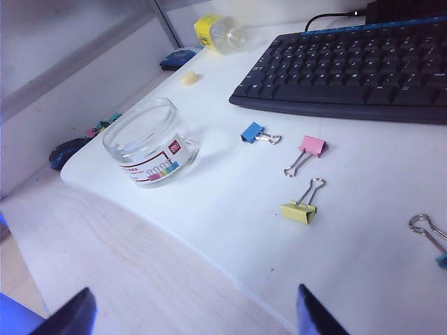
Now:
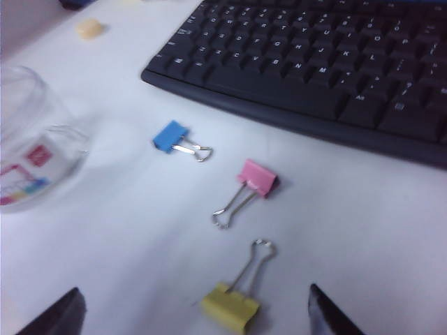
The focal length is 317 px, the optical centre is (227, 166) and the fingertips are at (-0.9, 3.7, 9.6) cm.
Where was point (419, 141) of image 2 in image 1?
[420, 107]
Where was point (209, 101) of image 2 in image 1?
[278, 108]
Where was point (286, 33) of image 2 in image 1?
[328, 57]
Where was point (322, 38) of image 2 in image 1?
[354, 56]
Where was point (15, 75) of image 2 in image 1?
[158, 103]
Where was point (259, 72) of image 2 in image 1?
[310, 84]
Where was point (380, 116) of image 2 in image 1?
[393, 96]
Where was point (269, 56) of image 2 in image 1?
[317, 73]
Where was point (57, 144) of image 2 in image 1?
[182, 142]
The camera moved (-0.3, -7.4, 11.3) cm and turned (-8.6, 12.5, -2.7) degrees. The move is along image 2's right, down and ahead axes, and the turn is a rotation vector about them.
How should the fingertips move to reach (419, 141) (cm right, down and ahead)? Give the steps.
Same point in image 1: (420, 107)
Lens distortion: small
Without the rotation = (420, 107) rotated by (8.6, -12.5, 2.7) degrees = (343, 72)
Parallax in x = 343 - 419 = -76 px
Pixels from centre = 343 - 227 = 116 px
Depth = (focal length * move right - pixels from centre * move ahead) / parallax = (317 * (-0.3) - 116 * 11.3) / (-76) = (-95.1 - 1310.8) / (-76) = -1405.9 / (-76) = 18.5 cm
Right of the camera = (x - centre x) * depth / focal length = (419 - 227) * 18.5 / 317 = 11.2 cm
Down from the camera = (y - centre y) * depth / focal length = (141 - 166) * 18.5 / 317 = -1.5 cm
Offset = (right, down, depth) - fingertips = (11.2, -1.5, 18.5) - (-0.9, 3.7, 9.6) = (12.1, -5.2, 8.9) cm
Would the fingertips close on that exact spot? no
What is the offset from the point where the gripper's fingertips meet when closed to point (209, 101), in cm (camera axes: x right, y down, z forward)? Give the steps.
Same point in image 1: (278, 108)
Lens distortion: small
Without the rotation = (278, 108) rotated by (8.6, -12.5, 2.7) degrees = (213, 59)
Parallax in y = 59 - 101 = -42 px
Pixels from centre = 59 - 166 = -107 px
Depth = (focal length * move down - pixels from centre * move ahead) / parallax = (317 * (-7.4) - (-107) * 11.3) / (-42) = (-2345.8 - (-1209.1)) / (-42) = -1136.7 / (-42) = 27.1 cm
Right of the camera = (x - centre x) * depth / focal length = (209 - 227) * 27.1 / 317 = -1.5 cm
Down from the camera = (y - centre y) * depth / focal length = (101 - 166) * 27.1 / 317 = -5.6 cm
Offset = (right, down, depth) - fingertips = (-1.5, -5.6, 27.1) - (-0.9, 3.7, 9.6) = (-0.6, -9.3, 17.5) cm
Would the fingertips close on that exact spot? no
